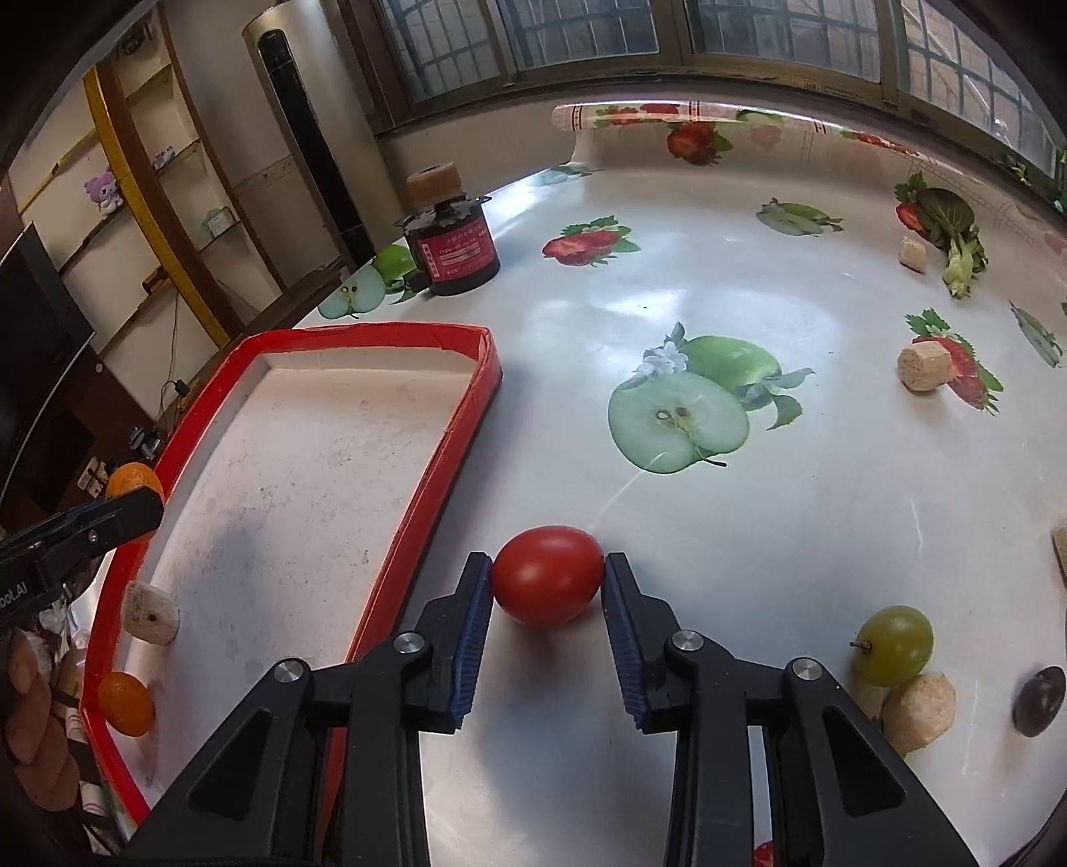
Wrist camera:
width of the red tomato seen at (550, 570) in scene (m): 0.03
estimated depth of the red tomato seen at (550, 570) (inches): 4
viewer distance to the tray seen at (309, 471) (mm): 182
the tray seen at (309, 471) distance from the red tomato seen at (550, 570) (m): 0.14
